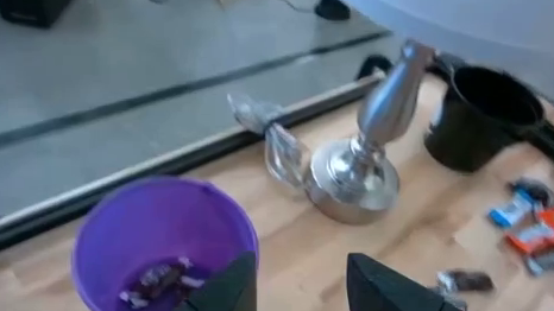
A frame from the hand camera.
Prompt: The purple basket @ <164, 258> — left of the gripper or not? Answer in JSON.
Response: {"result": true}

